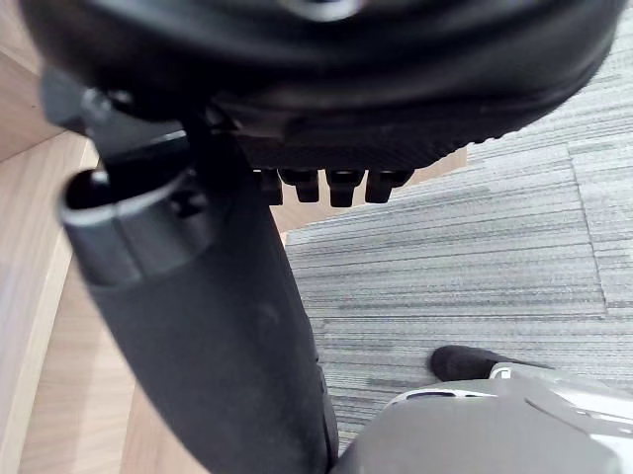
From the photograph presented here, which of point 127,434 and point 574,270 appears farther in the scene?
point 127,434

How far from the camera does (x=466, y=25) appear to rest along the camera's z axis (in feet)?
0.141

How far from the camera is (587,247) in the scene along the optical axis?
50.5 cm

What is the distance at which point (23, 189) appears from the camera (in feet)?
1.309

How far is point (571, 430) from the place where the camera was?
0.247 ft

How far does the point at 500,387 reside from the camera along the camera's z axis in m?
0.097

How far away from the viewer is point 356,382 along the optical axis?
592 mm

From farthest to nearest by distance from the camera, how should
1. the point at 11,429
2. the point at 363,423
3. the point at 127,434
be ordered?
the point at 127,434 > the point at 363,423 > the point at 11,429

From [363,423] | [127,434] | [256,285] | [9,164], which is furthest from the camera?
[127,434]

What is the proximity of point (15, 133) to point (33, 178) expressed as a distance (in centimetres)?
5.8

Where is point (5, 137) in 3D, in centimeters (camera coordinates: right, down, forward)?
(-42.1, -13.3, 38.6)

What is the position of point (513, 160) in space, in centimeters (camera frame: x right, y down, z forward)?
(37.7, -15.4, 59.4)

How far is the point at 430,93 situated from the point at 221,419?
0.080 metres

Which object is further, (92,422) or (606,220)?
(92,422)

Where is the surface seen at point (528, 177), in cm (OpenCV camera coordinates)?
(39.3, -11.7, 57.5)

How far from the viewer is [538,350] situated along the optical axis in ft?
1.616

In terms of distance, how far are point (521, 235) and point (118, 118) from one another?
0.641 meters

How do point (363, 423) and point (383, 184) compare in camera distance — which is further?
point (363, 423)

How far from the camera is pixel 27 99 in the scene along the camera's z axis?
32.0cm

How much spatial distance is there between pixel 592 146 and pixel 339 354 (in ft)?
2.032

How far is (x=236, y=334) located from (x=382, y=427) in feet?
0.166

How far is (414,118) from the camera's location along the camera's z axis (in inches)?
2.26

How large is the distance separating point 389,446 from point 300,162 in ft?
0.246
